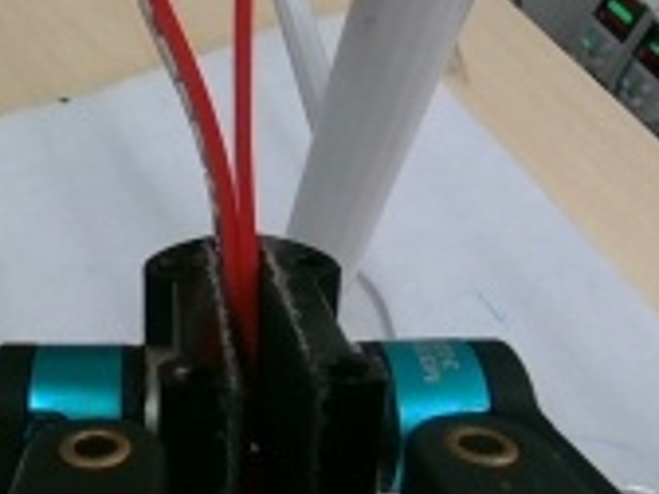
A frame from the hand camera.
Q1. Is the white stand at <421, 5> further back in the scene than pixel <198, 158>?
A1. Nope.

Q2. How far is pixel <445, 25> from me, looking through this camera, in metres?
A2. 0.155 meters.

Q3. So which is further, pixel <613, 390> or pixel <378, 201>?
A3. Pixel <613, 390>.

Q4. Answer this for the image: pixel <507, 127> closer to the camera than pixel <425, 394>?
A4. Nope.

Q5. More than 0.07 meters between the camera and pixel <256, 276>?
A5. Yep.

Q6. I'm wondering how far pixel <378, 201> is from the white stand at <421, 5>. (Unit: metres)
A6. 0.054 meters.

